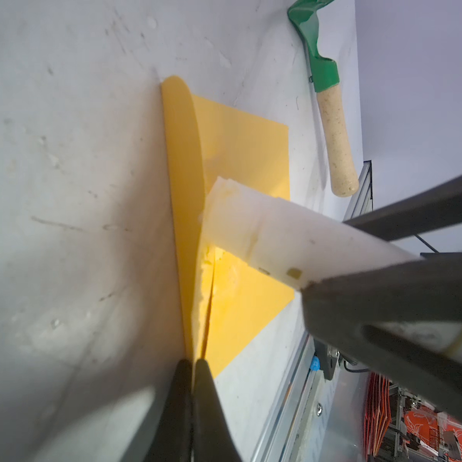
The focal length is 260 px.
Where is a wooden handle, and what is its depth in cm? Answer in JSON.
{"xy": [343, 174], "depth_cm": 22.6}
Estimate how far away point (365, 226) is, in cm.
8.6
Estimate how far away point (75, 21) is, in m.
0.063
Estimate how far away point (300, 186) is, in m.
0.198
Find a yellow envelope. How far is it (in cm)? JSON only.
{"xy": [232, 310], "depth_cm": 12.2}
